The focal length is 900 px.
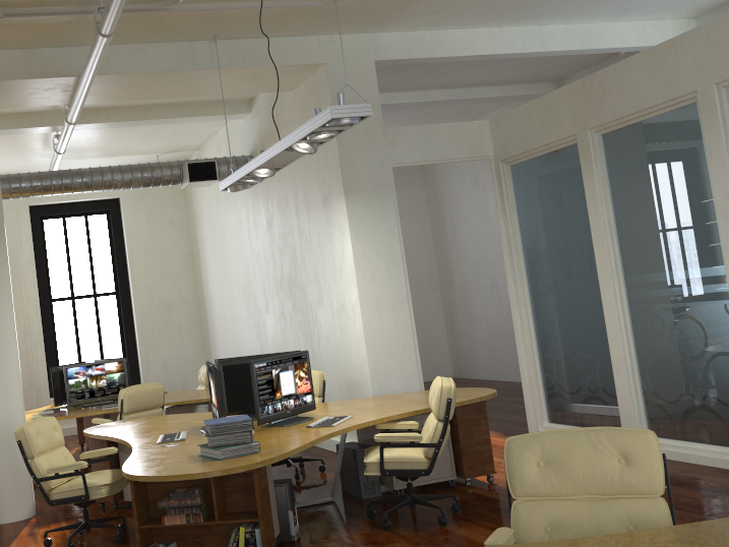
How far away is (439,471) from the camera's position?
7827 mm

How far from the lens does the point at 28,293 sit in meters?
14.5

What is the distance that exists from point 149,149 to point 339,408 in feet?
24.3

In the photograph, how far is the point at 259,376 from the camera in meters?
7.13

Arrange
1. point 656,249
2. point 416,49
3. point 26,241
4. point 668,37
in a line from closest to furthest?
point 656,249 → point 416,49 → point 668,37 → point 26,241

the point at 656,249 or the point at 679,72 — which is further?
the point at 656,249

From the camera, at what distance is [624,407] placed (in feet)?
28.5

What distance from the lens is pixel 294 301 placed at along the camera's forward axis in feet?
36.4

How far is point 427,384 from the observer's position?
16659 mm

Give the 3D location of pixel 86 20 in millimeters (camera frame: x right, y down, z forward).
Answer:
(-2458, -2259, 7715)

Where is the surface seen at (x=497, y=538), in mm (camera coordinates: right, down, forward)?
(497, 1018, 3644)

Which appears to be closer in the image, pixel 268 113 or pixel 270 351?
pixel 268 113

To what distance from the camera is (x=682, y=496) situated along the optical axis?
6929 mm

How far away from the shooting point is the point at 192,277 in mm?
15626

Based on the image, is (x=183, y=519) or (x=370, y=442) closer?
(x=183, y=519)

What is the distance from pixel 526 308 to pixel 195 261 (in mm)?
7269

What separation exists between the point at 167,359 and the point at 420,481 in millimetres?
8500

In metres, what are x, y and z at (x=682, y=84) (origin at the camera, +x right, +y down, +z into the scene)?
(2.46, -1.49, 7.61)

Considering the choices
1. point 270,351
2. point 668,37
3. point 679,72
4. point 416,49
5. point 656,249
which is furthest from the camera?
point 270,351

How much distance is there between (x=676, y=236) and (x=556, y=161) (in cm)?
166

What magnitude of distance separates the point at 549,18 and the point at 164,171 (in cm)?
492

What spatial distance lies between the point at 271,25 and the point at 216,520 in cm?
505

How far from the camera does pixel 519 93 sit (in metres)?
13.5
